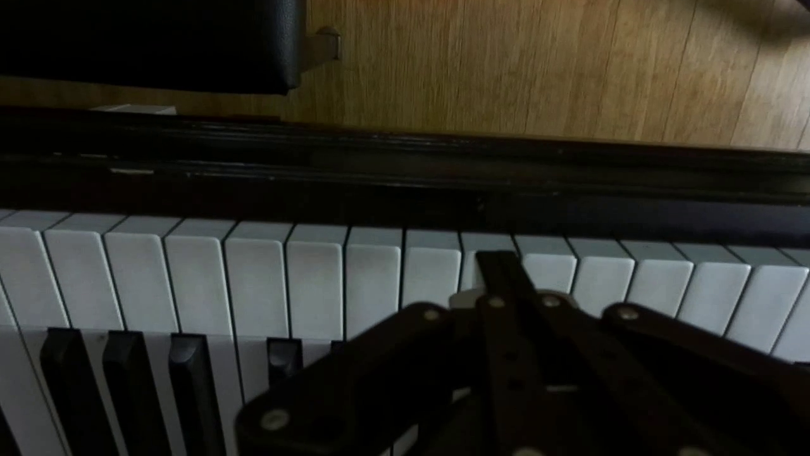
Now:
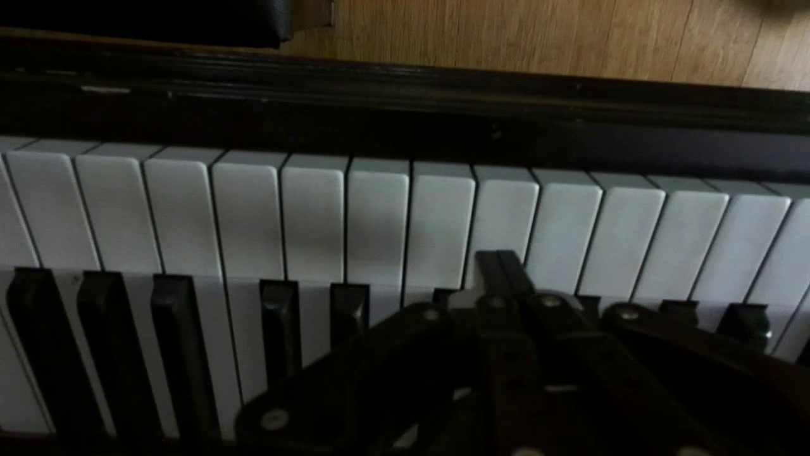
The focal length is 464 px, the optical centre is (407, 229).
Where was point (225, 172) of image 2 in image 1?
[236, 246]
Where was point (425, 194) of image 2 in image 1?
[416, 264]
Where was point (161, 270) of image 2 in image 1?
[177, 329]
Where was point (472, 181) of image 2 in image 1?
[458, 252]
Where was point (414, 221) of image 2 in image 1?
[406, 289]
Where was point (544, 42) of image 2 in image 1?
[545, 70]
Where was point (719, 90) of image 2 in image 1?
[692, 153]
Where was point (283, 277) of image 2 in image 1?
[288, 336]
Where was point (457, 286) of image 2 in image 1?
hidden
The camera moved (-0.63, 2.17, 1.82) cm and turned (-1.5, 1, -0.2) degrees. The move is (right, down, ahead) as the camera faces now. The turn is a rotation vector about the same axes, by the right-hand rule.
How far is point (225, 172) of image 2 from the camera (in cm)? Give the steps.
Same point in image 1: (236, 246)
Lens distortion: small
Without the rotation = (236, 246) rotated by (1.5, -1, 0.2) degrees = (227, 233)
Disparity in y = 233 - 172 = 61 px
Pixels from centre = 233 - 229 = 4 px
Depth = (focal length · move down - pixels from centre · move ahead) / disparity = (464 · 2.17 - 4 · 1.82) / 61 = (1006.88 - 7.28) / 61 = 999.6 / 61 = 16.4 cm
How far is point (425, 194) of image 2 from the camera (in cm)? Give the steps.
Same point in image 1: (416, 264)
Lens distortion: small
Without the rotation = (416, 264) rotated by (1.5, -1, 0.2) degrees = (408, 252)
Disparity in y = 252 - 194 = 58 px
Pixels from centre = 252 - 229 = 23 px
Depth = (focal length · move down - pixels from centre · move ahead) / disparity = (464 · 2.17 - 23 · 1.82) / 58 = (1006.88 - 41.86) / 58 = 965.02 / 58 = 16.6 cm
